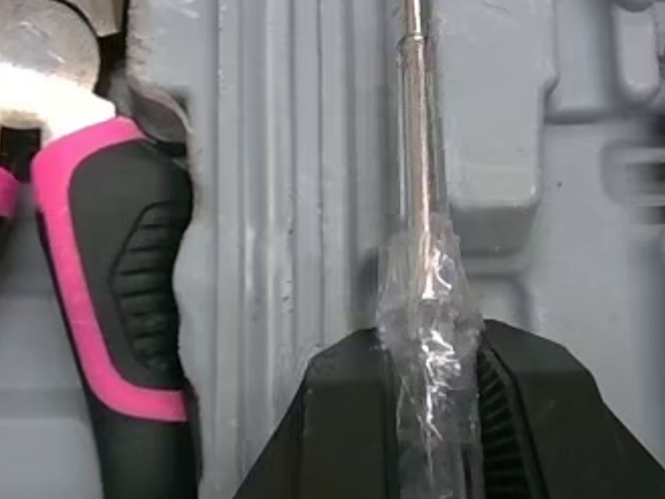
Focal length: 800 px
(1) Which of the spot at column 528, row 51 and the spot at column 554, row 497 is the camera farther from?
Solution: The spot at column 528, row 51
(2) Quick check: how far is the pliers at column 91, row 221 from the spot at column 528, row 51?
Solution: About 69 mm
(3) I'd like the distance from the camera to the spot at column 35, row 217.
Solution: About 123 mm
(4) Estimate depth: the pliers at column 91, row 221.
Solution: About 111 mm
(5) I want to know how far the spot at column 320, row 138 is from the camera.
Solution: About 116 mm
